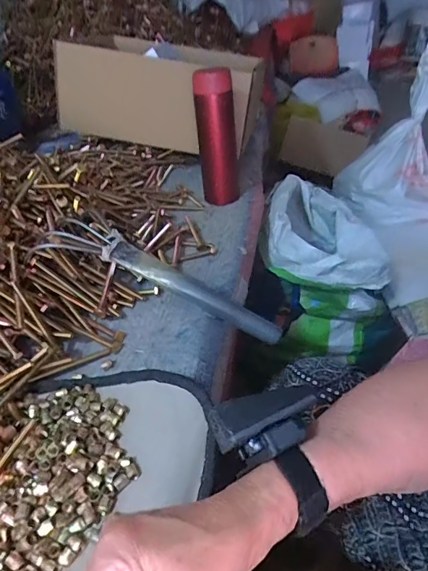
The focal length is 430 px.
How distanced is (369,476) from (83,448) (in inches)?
8.97

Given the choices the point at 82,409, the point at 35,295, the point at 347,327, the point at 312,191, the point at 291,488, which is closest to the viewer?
the point at 291,488

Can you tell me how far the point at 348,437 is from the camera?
0.291m

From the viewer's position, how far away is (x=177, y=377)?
0.418 metres

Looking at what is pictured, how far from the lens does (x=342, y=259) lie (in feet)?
2.163

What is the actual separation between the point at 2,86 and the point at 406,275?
96.5cm

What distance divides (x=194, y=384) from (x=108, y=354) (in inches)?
4.30

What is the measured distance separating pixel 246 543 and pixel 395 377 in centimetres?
17.4

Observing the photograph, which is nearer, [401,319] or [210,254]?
[210,254]

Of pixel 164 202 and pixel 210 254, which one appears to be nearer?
pixel 210 254

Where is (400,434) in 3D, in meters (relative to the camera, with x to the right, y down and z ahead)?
(0.132, 0.105, 0.302)

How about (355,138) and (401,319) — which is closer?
(401,319)

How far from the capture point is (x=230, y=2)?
64.26 inches

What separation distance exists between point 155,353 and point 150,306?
76 mm

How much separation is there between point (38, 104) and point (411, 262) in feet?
3.548

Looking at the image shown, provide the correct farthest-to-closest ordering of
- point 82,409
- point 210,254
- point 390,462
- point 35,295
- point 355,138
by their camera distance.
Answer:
point 355,138 → point 210,254 → point 35,295 → point 82,409 → point 390,462

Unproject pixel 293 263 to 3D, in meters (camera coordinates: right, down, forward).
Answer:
(0.129, -0.036, 0.700)

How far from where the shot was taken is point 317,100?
2.288 metres

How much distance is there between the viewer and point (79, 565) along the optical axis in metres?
0.308

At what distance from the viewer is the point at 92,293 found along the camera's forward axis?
51.7cm

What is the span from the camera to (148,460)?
1.197 feet

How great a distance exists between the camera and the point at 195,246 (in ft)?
2.036

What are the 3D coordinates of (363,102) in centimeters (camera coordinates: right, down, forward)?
(69.4, -84.8, 198.9)
